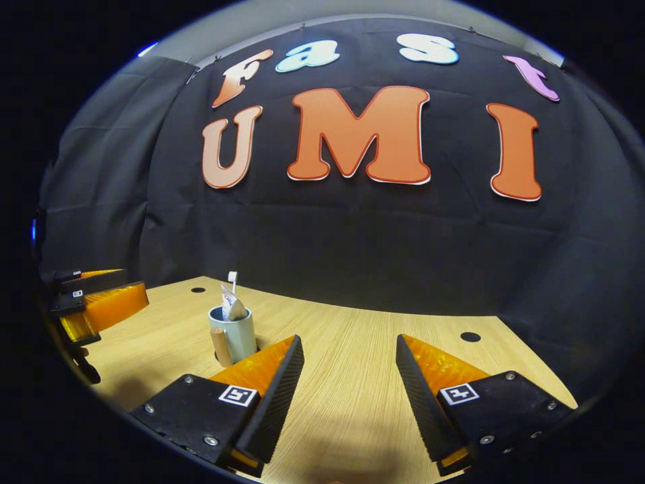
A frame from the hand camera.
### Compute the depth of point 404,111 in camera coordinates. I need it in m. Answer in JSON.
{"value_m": 0.385}

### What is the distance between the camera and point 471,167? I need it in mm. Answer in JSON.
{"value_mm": 365}

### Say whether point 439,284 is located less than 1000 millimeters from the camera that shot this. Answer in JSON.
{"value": true}

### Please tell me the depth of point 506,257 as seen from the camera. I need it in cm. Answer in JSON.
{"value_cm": 37.2}

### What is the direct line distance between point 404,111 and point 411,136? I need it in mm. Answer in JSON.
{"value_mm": 77}

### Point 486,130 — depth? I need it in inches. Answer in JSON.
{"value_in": 12.7}

